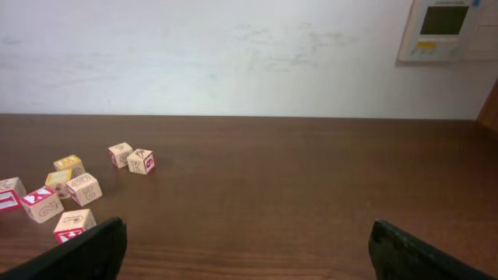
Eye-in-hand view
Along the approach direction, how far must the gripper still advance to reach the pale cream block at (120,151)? 306 mm
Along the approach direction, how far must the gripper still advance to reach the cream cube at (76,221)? 148 mm
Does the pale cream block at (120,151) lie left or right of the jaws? Left
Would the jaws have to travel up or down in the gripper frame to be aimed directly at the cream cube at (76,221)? Down
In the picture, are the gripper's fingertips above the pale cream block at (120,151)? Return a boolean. False
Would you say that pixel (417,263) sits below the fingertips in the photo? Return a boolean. True
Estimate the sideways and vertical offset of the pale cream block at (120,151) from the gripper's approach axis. Left 217 mm, down 125 mm
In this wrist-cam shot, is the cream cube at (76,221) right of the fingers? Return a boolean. False
